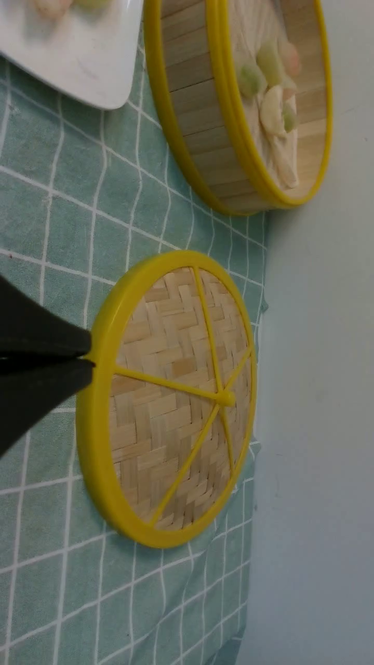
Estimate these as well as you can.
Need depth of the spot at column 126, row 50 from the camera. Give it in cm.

33.5

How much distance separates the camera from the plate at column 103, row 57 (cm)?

32.5

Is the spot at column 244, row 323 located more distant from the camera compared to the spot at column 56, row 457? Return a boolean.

True

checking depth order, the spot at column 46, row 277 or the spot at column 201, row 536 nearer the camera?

spot at column 46, row 277

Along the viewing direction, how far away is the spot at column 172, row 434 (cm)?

37.7

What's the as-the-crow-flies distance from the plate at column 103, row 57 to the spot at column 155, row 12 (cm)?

8.7

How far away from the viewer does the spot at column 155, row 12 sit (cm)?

37.3

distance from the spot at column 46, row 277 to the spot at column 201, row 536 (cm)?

29.5

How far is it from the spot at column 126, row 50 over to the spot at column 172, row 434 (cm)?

28.6

